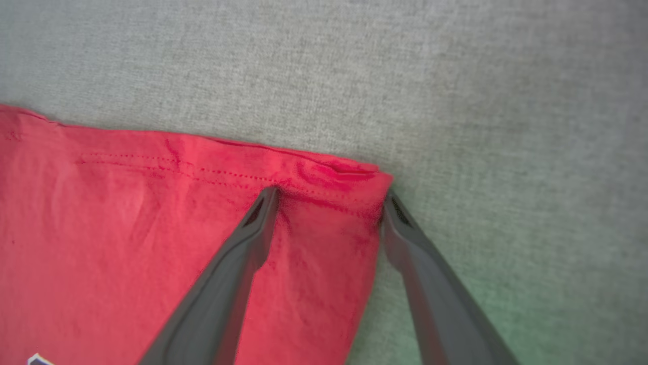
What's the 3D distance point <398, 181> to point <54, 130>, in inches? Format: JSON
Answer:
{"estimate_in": 7.7}
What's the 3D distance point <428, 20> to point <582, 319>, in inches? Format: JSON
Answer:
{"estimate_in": 4.6}
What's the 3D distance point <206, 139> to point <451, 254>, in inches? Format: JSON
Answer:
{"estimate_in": 4.3}
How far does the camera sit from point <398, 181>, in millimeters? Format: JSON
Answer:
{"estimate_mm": 91}
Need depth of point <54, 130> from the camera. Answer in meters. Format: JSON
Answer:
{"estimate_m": 0.140}
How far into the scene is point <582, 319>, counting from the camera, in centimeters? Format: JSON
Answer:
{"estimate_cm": 7.6}
